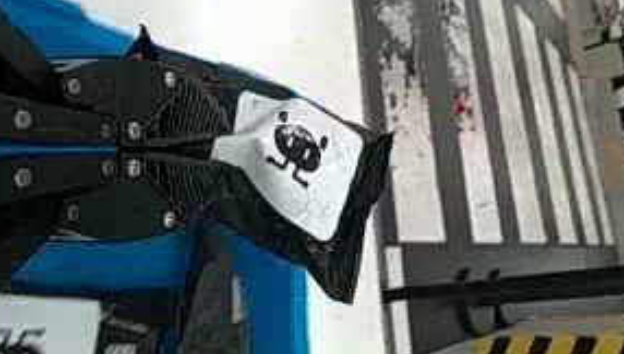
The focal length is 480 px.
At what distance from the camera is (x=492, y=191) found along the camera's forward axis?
108.66 inches

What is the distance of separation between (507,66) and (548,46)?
5.979ft

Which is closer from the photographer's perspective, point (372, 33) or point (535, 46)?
point (372, 33)

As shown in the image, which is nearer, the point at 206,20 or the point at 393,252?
the point at 206,20

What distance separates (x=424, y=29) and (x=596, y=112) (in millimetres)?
4880

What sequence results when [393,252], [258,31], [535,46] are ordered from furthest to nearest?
1. [535,46]
2. [393,252]
3. [258,31]

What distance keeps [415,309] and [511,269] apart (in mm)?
1141

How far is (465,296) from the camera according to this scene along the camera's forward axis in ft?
4.844

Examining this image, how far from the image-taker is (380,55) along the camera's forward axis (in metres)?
2.107

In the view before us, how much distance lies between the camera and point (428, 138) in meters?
2.279

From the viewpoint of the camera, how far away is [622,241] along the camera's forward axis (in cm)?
555.6

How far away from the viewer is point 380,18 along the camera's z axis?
2180 mm

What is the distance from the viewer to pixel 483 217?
8.488ft

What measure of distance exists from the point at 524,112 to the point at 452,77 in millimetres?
1305

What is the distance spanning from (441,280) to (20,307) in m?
2.027

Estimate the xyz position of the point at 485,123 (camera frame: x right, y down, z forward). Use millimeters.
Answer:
(1116, -342, 2918)

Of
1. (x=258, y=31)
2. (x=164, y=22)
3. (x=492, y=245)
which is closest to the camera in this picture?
(x=164, y=22)

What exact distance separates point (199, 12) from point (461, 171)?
228.4 cm

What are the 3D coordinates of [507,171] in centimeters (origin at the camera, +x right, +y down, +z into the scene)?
(130.8, -3.4, 303.7)

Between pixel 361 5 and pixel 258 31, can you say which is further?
pixel 361 5

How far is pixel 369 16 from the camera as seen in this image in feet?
6.891

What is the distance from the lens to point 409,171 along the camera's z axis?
208.2cm

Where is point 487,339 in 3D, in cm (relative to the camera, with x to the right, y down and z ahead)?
(83.3, 77.1, 219.6)
